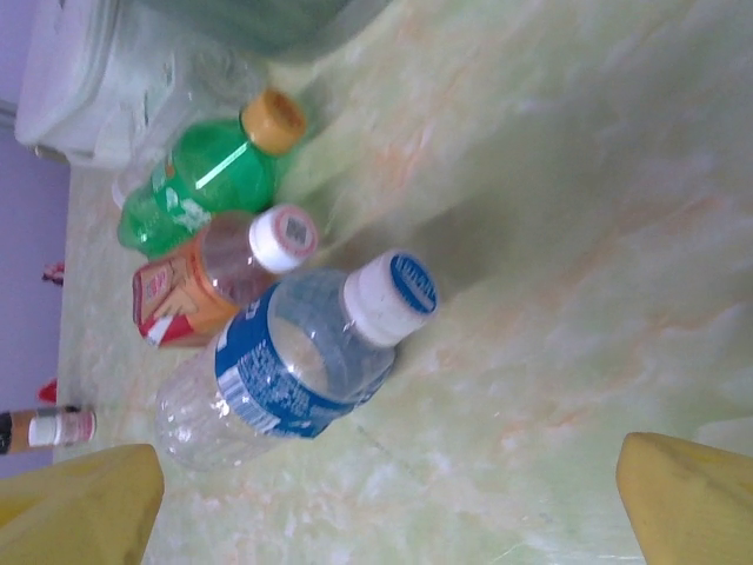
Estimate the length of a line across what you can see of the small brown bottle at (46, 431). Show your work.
Actual size ≈ 4.1 cm
Endpoints: (44, 407), (49, 448)
Apparent size = √((49 - 44)² + (448 - 407)²) = 41 px
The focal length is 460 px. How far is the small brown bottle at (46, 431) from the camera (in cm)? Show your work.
Depth = focal length × actual size / apparent size = 460 × 4.1 / 41 = 46.0 cm
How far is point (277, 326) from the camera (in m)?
0.168
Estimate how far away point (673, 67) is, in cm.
14.5
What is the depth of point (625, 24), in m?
0.156
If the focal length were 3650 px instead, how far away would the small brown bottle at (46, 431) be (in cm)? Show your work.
Depth = focal length × actual size / apparent size = 3650 × 4.1 / 41 = 365.0 cm
